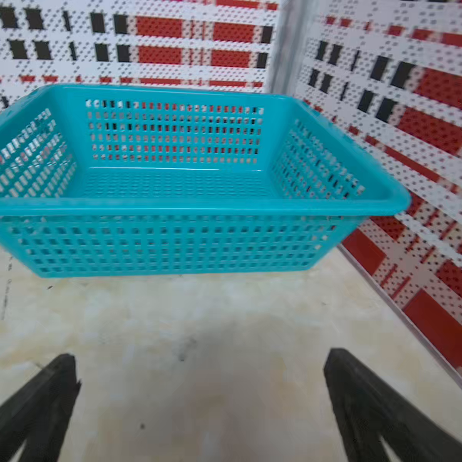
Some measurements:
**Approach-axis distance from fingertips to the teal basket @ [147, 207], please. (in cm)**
approximately 10.0cm

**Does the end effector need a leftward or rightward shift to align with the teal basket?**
left

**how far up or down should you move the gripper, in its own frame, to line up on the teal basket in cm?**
up 2.1cm

